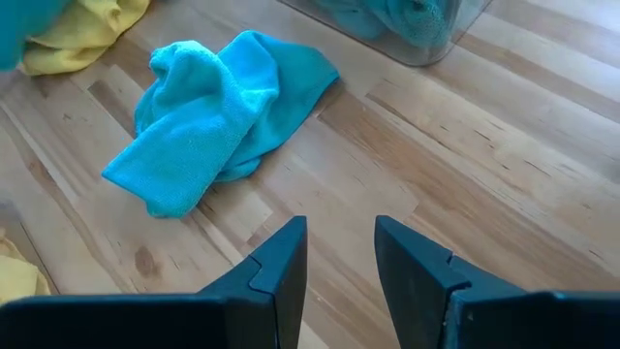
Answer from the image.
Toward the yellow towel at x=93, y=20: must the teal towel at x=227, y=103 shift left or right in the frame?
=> left
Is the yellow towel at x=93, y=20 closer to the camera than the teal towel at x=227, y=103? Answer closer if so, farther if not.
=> farther
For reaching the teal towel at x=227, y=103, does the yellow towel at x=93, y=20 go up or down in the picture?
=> down
